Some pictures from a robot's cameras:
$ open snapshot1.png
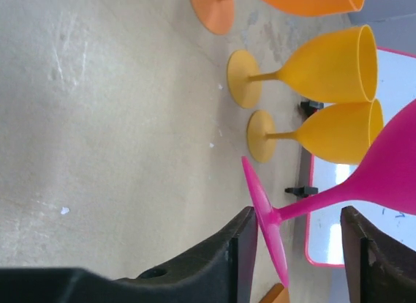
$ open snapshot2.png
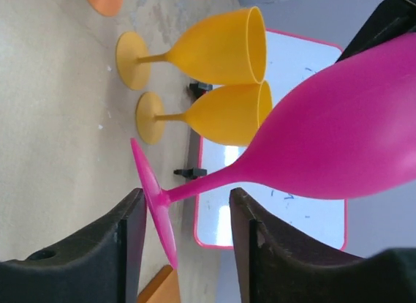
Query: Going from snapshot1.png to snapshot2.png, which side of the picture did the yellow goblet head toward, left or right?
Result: Left
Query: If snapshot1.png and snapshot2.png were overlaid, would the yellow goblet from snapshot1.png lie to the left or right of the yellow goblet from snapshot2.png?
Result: Right
